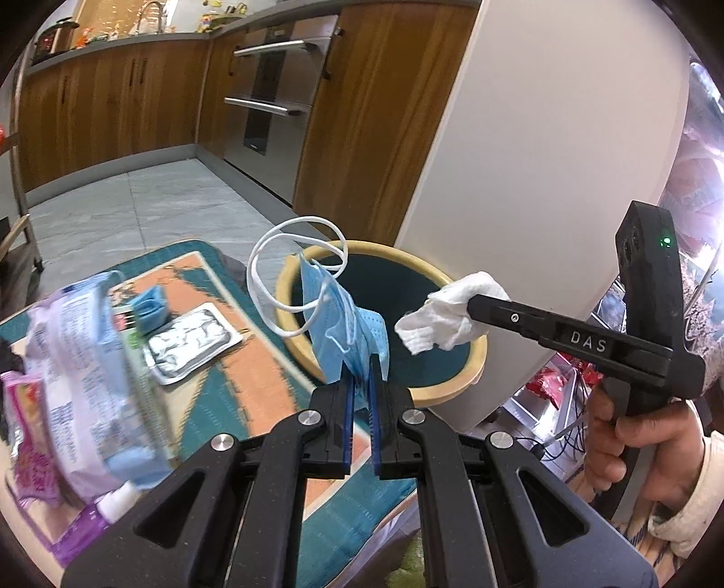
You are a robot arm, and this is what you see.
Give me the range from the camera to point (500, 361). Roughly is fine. 39 cm
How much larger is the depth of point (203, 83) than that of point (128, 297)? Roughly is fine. 75 cm
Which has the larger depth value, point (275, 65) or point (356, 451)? point (275, 65)
